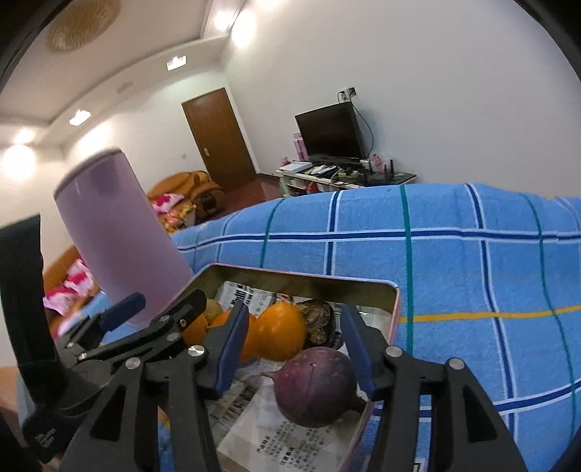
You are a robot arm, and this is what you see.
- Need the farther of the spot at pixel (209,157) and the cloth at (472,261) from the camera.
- the spot at pixel (209,157)
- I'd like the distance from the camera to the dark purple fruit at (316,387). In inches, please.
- about 3.9 inches
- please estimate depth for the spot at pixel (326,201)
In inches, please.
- about 9.9 inches
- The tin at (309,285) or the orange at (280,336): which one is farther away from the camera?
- the tin
